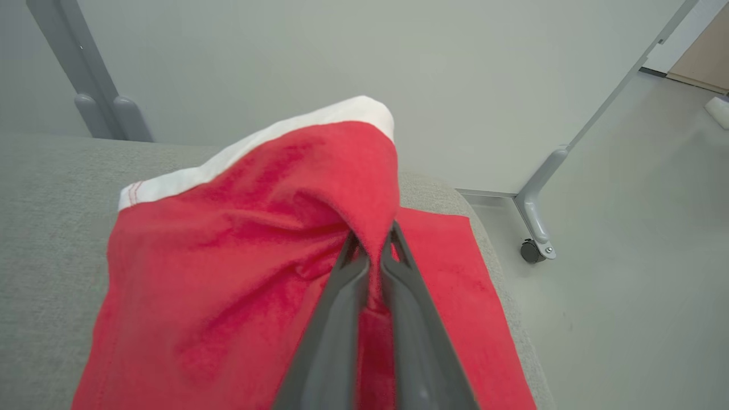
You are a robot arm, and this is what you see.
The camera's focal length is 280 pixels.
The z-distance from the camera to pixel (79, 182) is 227 millimeters.
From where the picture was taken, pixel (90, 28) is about 417 millimeters away.
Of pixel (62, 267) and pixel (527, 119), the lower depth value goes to pixel (62, 267).
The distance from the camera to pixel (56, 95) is 488 millimeters.
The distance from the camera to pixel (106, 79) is 480 millimeters.
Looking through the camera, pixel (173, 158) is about 269 millimeters away.
